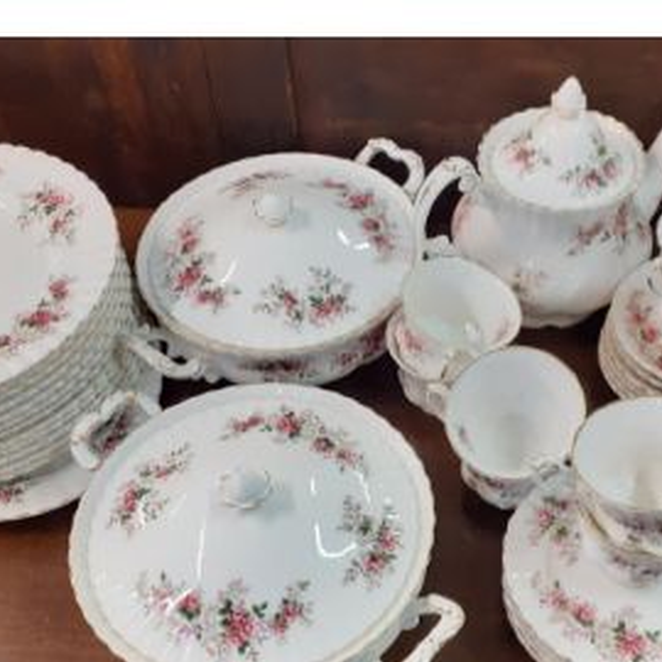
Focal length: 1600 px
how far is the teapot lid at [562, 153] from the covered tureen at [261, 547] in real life 35.3 cm
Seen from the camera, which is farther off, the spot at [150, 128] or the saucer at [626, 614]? the spot at [150, 128]
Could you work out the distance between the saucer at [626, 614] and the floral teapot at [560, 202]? 29.3 cm
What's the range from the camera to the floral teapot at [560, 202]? 112.1 cm
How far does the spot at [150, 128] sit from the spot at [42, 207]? 19.5 cm
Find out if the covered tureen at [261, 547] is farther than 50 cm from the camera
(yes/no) yes
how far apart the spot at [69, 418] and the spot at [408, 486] 24.5 cm
